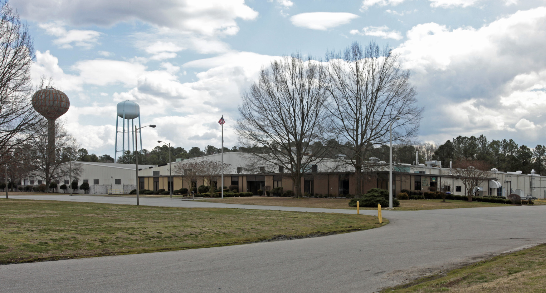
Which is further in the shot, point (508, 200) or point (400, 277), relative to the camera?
point (508, 200)

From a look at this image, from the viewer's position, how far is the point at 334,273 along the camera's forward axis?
953 centimetres

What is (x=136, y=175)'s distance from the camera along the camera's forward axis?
121 ft

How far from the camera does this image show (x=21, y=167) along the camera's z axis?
1847 inches

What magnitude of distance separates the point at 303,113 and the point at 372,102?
29.2ft

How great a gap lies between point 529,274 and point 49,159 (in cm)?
8045

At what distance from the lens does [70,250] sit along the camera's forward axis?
40.5 ft

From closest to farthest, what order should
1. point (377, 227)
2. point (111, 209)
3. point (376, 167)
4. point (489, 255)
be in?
point (489, 255) → point (377, 227) → point (111, 209) → point (376, 167)

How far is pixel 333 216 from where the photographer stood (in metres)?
25.8

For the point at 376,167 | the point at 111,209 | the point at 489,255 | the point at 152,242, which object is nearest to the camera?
the point at 489,255

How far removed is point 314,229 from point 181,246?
24.1 ft

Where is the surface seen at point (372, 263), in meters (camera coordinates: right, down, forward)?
(2.53, 2.96, 10.78)

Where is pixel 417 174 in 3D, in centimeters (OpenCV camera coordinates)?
(2010, 383, 5892)

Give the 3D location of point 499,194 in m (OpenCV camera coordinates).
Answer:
(37.79, 8.05, 70.80)

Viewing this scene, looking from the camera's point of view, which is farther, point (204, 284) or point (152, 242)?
point (152, 242)

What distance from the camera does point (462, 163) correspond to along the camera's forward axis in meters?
57.6

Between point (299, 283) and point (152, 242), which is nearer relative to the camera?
point (299, 283)

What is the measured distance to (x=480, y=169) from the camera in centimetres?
5456

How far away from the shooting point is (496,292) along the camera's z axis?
6814mm

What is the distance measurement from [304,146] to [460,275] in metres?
42.8

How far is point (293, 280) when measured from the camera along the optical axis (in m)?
8.78

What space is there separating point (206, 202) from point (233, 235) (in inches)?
1136

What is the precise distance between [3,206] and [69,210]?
19.8ft
